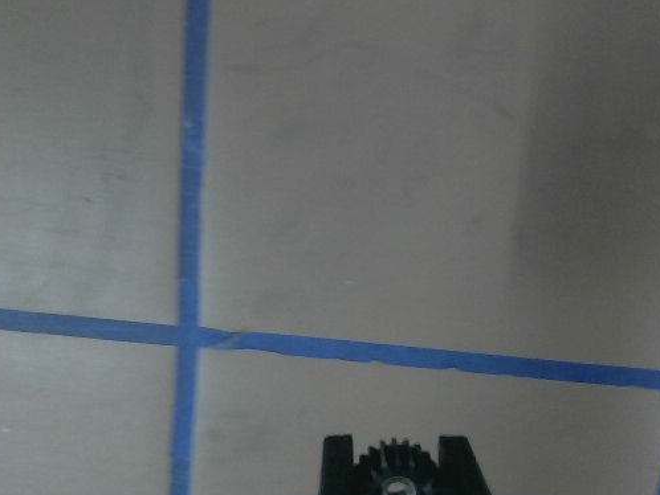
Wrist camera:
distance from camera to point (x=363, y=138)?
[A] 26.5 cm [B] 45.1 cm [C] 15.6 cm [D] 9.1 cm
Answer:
A
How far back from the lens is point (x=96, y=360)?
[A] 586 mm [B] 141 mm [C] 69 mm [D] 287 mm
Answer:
D
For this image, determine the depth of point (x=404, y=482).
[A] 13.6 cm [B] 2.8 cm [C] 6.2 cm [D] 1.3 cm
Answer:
A
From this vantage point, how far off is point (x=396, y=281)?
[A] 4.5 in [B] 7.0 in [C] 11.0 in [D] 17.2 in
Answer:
C
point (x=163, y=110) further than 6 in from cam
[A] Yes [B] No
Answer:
A
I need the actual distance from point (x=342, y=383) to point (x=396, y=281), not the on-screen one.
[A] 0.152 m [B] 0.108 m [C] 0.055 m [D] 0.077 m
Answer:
C
